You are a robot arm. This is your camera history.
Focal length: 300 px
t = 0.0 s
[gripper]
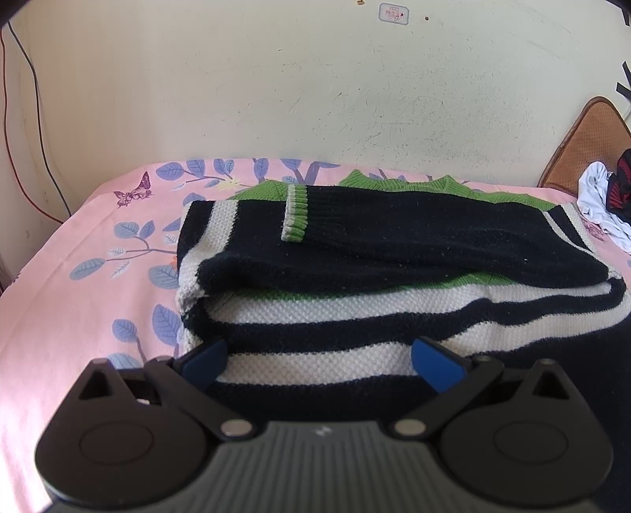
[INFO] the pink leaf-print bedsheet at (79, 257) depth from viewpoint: 0.213 metres
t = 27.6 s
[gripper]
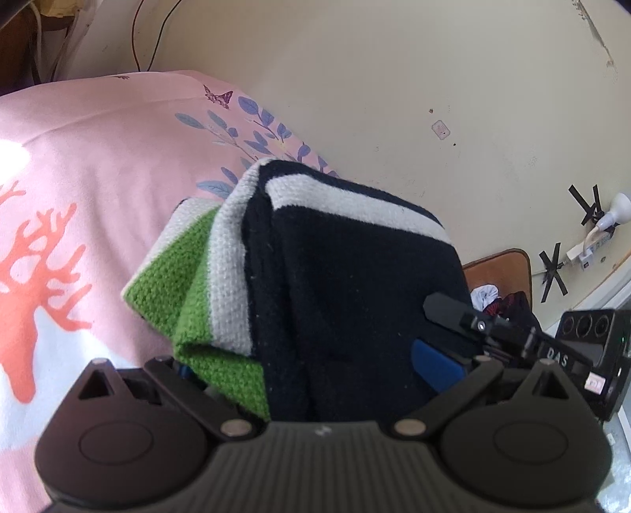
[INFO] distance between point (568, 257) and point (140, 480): 0.845 metres
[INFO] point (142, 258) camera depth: 0.142 metres
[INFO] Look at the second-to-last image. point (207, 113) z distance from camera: 0.303 metres
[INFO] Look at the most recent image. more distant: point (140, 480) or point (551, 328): point (551, 328)
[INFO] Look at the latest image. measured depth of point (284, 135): 0.461 metres
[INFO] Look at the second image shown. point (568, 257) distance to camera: 0.564 metres
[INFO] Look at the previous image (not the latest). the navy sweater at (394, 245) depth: 0.193 metres
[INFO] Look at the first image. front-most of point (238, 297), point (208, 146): point (238, 297)
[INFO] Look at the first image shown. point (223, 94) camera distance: 0.289 metres
